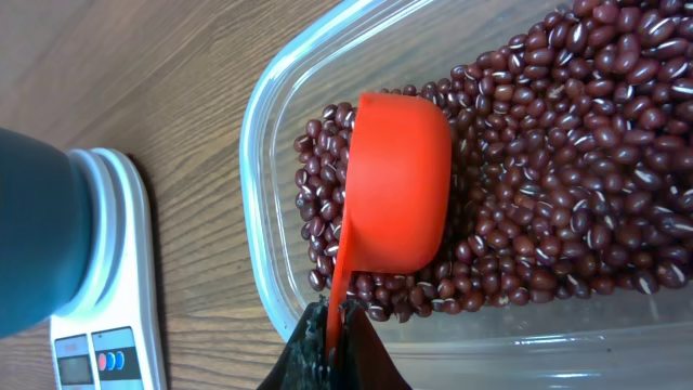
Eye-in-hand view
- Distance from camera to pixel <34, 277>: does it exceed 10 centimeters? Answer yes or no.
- yes
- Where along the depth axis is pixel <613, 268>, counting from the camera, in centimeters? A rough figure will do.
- approx. 10 centimeters
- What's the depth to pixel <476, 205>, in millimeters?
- approx. 127 millimeters
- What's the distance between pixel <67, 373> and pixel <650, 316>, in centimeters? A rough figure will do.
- approx. 42 centimeters
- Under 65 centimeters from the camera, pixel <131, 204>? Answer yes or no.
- yes
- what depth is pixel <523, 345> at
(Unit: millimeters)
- approx. 142 millimeters
